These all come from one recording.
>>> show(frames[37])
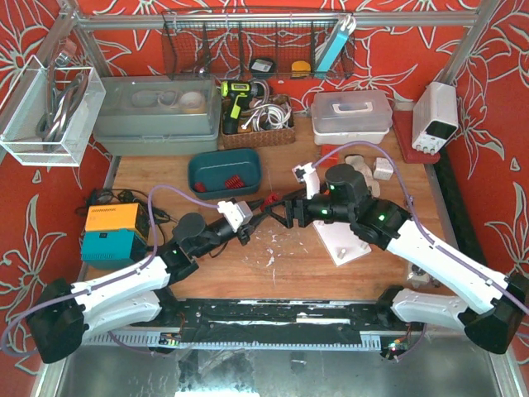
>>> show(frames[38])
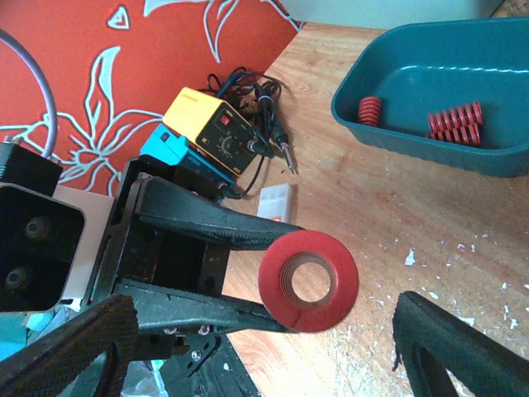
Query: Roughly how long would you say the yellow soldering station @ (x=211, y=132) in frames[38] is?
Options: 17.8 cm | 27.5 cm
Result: 17.8 cm
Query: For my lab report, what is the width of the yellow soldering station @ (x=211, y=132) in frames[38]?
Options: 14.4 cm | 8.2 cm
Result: 8.2 cm
